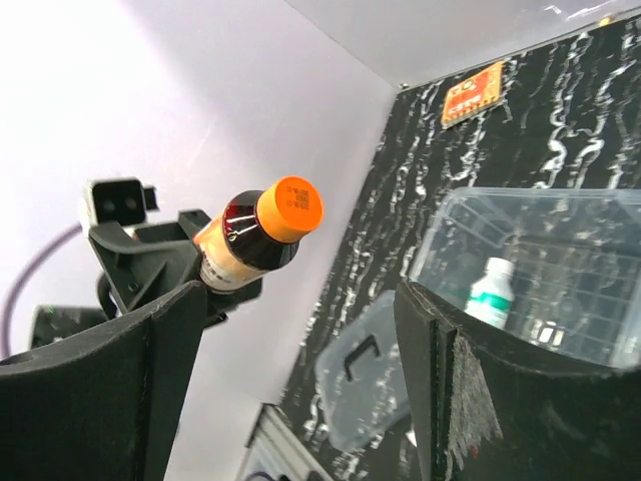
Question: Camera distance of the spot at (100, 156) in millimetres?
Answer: That's 616 mm.

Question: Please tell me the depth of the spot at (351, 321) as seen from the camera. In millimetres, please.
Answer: It's about 694 mm away.

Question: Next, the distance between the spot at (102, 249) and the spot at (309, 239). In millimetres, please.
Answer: Approximately 555 mm.

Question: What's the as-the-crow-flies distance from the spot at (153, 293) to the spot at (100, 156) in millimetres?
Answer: Around 455 mm.

